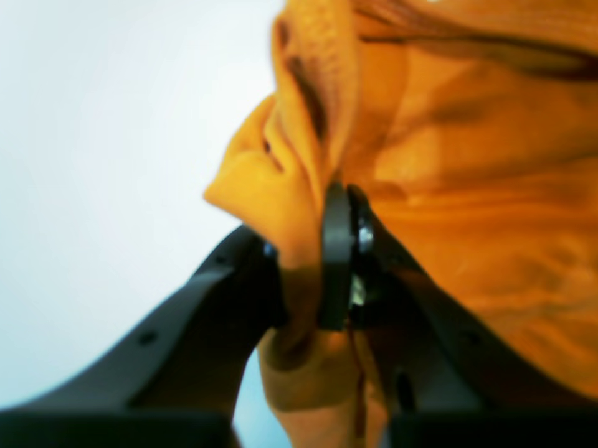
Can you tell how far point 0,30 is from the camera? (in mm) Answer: About 139 millimetres.
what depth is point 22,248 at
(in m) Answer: About 0.191 metres.
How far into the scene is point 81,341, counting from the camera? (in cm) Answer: About 21.5 centimetres.
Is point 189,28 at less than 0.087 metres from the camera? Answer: No.
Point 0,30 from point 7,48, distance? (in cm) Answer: About 0.7 centimetres.
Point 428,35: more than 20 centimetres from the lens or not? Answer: No.
